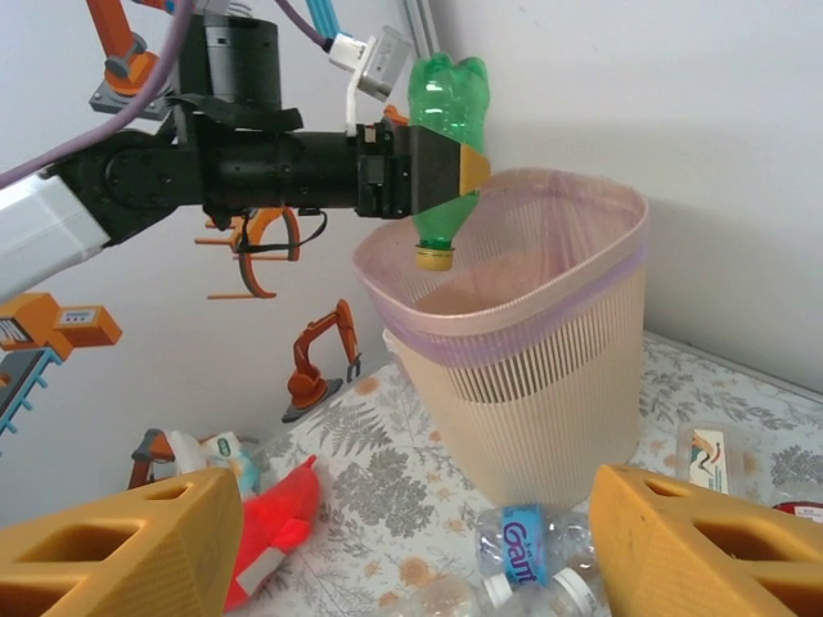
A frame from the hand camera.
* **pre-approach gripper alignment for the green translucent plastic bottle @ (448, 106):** right 25 mm / up 41 mm
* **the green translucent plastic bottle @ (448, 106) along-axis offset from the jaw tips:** 324 mm
